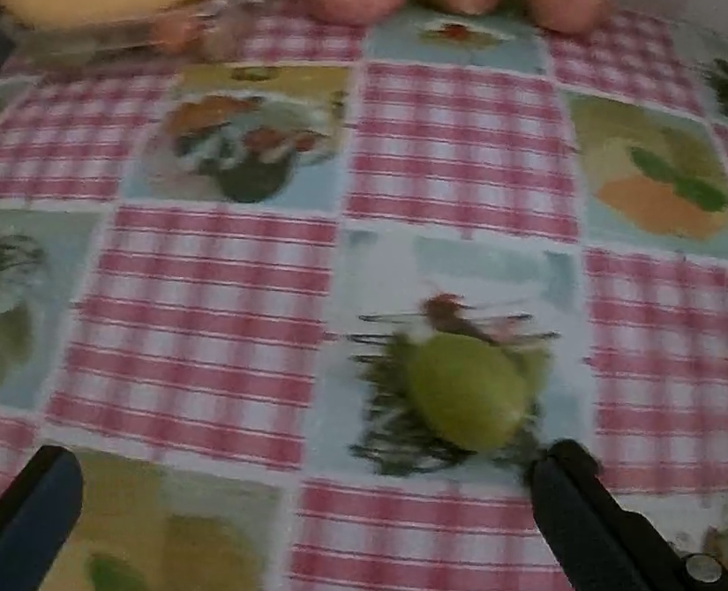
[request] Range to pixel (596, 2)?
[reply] ~31.0 cm
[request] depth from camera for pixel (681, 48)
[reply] ~34.7 cm
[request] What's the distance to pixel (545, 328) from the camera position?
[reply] ~23.8 cm
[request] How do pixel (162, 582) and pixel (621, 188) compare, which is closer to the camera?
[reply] Pixel (162, 582)
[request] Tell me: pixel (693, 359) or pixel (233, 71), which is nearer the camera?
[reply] Pixel (693, 359)
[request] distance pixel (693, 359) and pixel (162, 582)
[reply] ~25.8 cm
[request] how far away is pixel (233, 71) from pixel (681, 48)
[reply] ~34.5 cm
